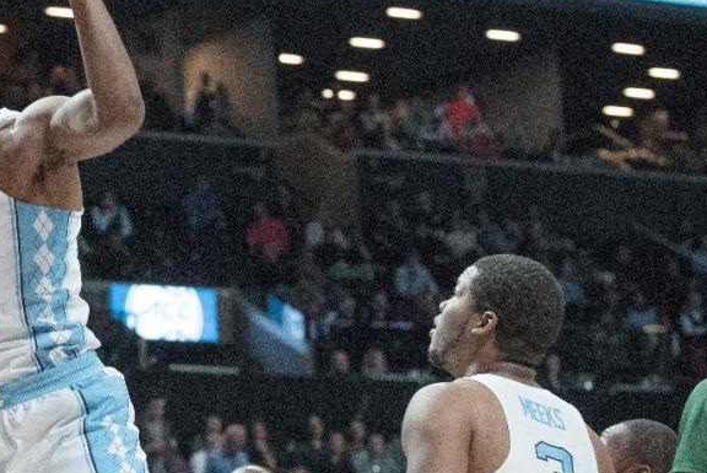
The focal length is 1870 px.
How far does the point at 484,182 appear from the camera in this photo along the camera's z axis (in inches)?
1085

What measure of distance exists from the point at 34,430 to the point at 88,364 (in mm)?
286

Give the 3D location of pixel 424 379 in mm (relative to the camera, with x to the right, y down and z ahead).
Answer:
(776, 1566, 20647)

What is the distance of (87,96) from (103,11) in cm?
24

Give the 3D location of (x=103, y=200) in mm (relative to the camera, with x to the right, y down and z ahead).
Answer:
(-2990, -426, 22342)

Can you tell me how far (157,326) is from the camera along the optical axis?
20632mm

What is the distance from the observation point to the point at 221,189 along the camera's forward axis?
2542cm

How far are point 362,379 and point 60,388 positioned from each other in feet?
47.5

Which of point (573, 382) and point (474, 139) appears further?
point (474, 139)

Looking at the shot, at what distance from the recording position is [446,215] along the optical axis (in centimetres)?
2648

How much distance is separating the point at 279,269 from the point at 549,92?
9.99m

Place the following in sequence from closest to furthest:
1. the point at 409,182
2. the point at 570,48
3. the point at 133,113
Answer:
the point at 133,113 < the point at 409,182 < the point at 570,48

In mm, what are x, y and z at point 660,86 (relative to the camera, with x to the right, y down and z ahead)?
(5636, -2747, 34627)

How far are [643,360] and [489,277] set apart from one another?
1816 centimetres

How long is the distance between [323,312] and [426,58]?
11.0 m

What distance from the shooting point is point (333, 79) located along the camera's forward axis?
32992mm

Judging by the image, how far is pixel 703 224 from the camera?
2940 centimetres

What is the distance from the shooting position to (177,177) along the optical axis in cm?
2529

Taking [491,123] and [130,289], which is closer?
[130,289]

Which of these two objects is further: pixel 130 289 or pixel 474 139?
pixel 474 139

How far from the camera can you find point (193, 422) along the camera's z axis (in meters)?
18.4

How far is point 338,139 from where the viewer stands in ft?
86.4

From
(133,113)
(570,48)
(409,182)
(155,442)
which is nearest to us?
(133,113)
